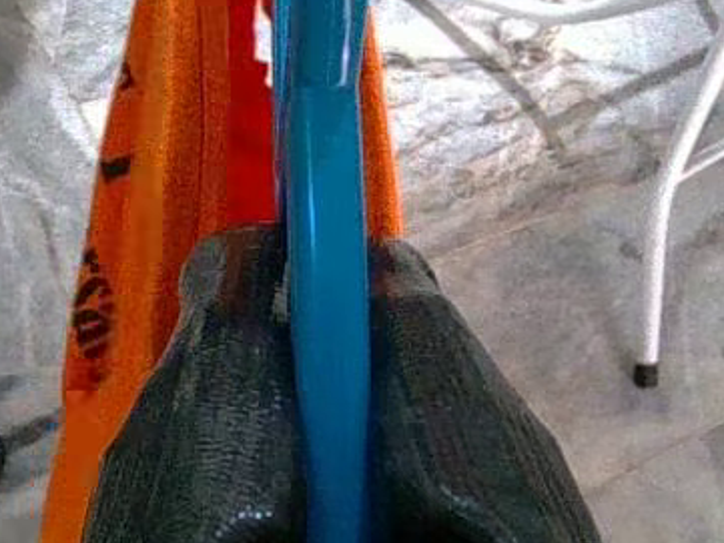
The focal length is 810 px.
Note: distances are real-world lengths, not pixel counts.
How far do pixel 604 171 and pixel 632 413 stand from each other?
1.005 feet

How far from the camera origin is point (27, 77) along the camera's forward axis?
34.43 inches

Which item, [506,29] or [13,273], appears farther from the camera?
[506,29]

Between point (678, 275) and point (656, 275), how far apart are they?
0.386 ft

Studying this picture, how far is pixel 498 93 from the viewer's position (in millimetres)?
1058

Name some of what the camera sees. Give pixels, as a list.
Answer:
- blue hanger (327, 183)

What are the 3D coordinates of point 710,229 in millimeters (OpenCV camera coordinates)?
(441, -54, 1082)

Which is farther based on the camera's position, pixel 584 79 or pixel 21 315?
pixel 584 79

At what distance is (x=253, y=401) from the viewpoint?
0.063 m

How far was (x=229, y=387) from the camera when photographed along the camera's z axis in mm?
63

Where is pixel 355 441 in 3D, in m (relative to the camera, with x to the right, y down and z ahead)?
(-0.001, 0.013, 0.065)

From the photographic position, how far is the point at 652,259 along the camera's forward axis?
0.944 m

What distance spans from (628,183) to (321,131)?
3.479 ft

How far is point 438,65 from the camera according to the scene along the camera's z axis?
1044 mm

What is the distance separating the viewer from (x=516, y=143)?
1041mm

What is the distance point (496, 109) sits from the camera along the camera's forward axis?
3.445 ft

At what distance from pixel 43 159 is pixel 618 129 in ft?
2.364

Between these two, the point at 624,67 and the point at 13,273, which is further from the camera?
the point at 624,67
